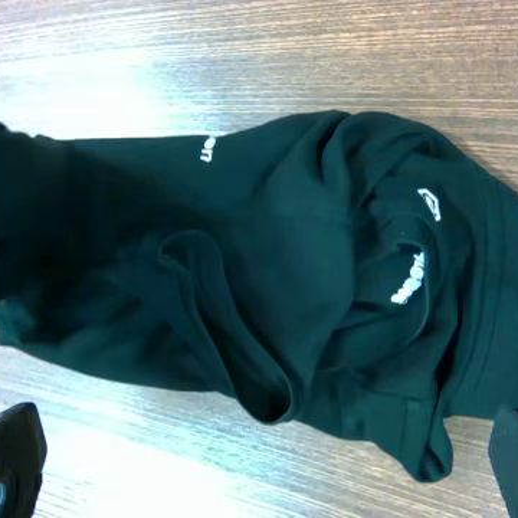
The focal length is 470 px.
sideways and up-down TCP shift to the small white logo seen at (428, 194) (millimetres): 75 to the right; 2 up
end effector lateral offset to the black garment seen at (297, 265) (millimetres): 10 to the right
the small white logo seen at (428, 194) approach depth from the jaw tips (millimetres): 156
camera-to-black garment seen at (297, 265) distance (millimetres): 265
